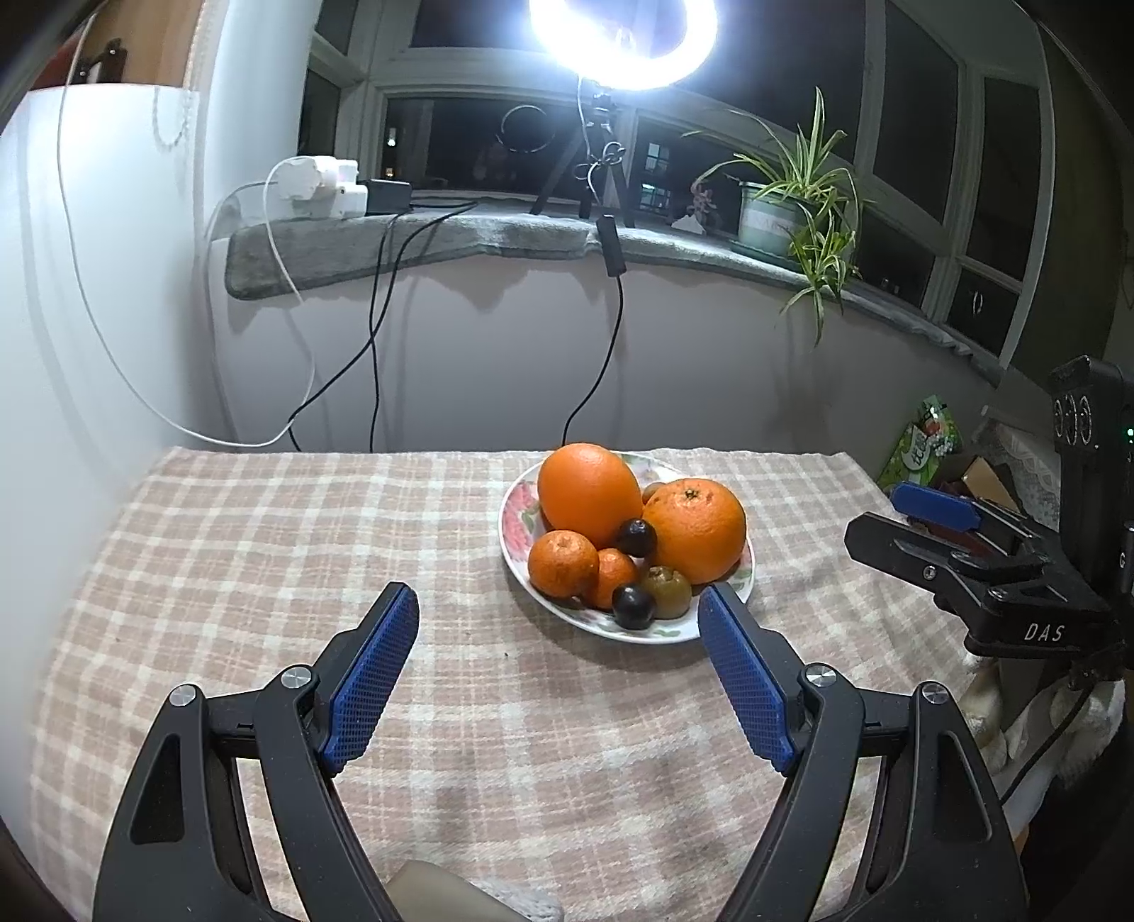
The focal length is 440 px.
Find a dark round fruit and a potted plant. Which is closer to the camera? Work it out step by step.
Dark round fruit: at (636, 606), depth ~ 23.0 cm
Potted plant: at (793, 215), depth ~ 47.6 cm
Comparison: 23.0 < 47.6
Closer to the camera: dark round fruit
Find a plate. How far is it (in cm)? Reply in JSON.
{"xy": [521, 523], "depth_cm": 29.4}
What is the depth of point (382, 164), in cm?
91.1
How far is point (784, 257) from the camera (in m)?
0.518
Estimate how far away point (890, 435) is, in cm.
71.2
